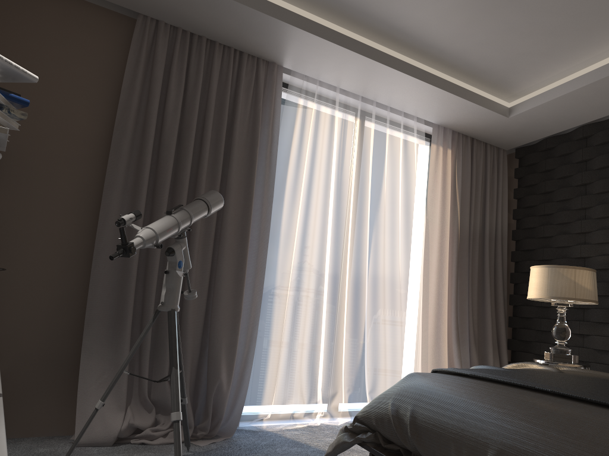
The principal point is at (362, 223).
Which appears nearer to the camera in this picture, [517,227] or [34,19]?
[34,19]

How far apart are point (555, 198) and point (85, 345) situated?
3669 mm

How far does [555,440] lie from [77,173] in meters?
2.83

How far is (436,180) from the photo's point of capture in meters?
4.53

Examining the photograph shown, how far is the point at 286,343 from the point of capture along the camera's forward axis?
12.1ft

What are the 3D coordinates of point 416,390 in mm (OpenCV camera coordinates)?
(224, 691, 2154)

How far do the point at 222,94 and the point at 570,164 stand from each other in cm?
285

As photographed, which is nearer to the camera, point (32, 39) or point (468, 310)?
point (32, 39)

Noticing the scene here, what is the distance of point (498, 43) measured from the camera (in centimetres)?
354

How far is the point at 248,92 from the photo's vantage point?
3582mm

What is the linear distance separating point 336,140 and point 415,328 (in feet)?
5.46

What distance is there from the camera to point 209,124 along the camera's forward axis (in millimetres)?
3350

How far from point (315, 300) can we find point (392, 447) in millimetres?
1756

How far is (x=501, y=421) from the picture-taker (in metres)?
1.66

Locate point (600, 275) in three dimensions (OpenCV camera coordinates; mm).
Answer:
(1811, 403, 3976)

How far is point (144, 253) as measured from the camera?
3.13 meters

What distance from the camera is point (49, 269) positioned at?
9.52 ft

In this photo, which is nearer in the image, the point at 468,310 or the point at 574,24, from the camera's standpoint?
the point at 574,24

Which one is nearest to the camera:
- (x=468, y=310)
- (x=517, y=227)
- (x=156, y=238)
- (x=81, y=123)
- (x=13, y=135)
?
(x=156, y=238)

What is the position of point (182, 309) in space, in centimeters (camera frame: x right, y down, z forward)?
(-107, 52, 312)

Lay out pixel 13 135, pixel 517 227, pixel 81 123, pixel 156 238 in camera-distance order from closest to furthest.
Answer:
pixel 156 238 → pixel 13 135 → pixel 81 123 → pixel 517 227

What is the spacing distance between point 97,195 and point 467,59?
8.63 ft

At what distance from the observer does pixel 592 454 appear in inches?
53.0
